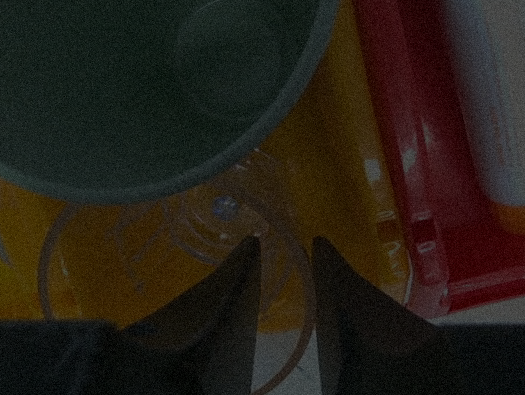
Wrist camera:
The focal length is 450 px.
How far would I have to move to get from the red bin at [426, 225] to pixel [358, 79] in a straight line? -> Somewhere around 4.7 cm.
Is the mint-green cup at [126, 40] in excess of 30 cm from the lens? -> no
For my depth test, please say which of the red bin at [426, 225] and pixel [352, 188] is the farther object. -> Pixel [352, 188] is the farther one.
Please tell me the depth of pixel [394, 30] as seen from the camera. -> Close to 12.0 cm.
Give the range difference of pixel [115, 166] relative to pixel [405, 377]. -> Something like 6.1 cm.
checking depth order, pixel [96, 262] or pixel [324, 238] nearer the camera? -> Looks like pixel [324, 238].
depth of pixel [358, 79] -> I'd estimate 12.8 cm.
